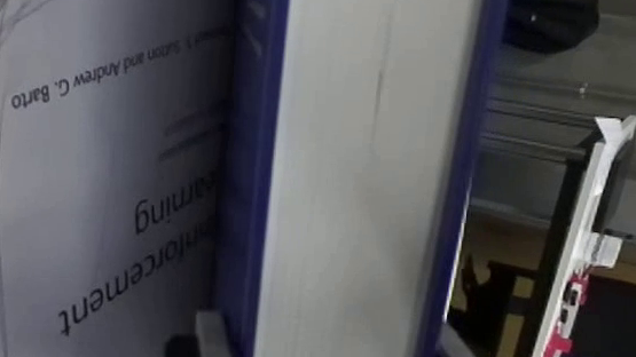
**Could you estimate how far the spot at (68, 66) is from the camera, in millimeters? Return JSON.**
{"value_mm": 218}

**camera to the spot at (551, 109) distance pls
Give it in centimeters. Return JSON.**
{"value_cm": 343.4}

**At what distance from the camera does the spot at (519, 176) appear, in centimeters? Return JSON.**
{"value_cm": 385.5}

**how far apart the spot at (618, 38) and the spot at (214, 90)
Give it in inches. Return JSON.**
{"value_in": 135.0}

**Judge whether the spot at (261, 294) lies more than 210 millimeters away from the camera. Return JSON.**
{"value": false}

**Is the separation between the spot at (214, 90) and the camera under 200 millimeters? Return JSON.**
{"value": false}

